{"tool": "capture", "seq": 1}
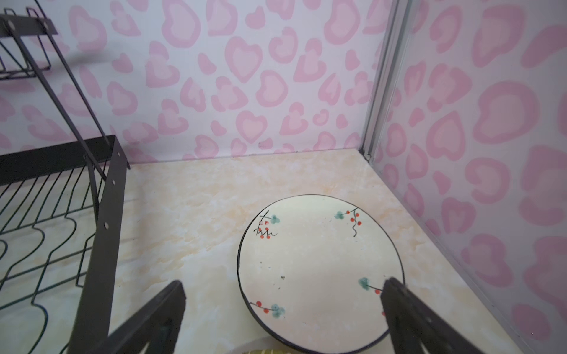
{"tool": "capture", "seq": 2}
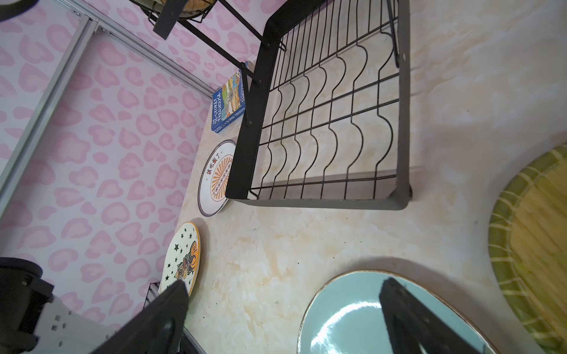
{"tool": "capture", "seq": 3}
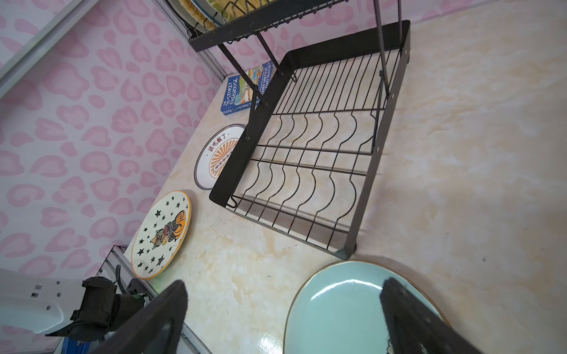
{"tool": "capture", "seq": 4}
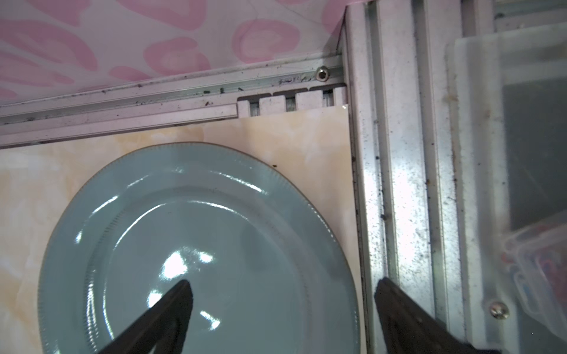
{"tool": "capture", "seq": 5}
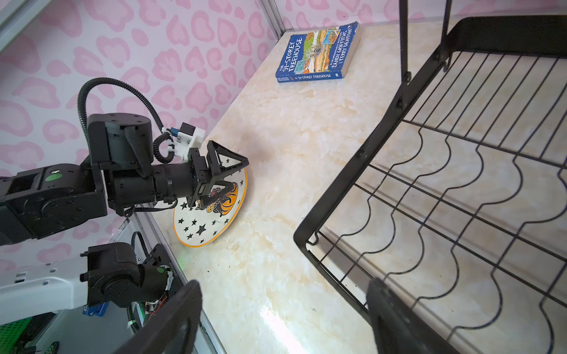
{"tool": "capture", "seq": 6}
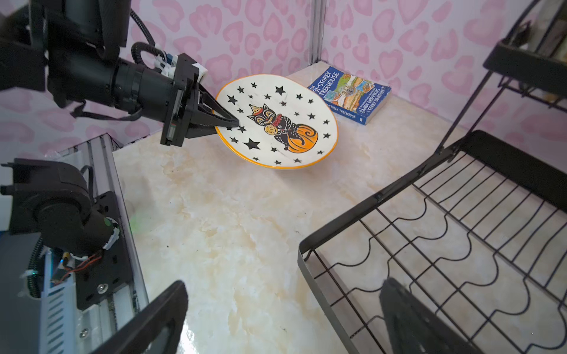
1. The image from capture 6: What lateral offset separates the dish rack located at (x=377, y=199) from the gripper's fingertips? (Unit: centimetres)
right 15.5
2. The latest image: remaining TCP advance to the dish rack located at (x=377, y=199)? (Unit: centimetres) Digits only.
20.3
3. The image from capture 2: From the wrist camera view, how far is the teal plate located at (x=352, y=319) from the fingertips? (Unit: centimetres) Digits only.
17.8
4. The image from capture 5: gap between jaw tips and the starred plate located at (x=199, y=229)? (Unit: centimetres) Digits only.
40.4
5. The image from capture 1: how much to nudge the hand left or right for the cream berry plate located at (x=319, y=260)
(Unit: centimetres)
right 5.3
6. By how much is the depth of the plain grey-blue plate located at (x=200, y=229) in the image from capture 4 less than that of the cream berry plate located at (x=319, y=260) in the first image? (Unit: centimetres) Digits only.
11.5
